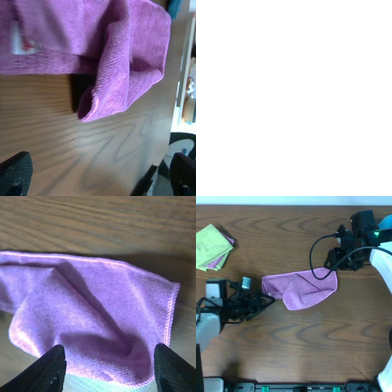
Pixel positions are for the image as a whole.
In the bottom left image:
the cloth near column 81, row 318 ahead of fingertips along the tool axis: 117 mm
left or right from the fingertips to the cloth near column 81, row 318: left
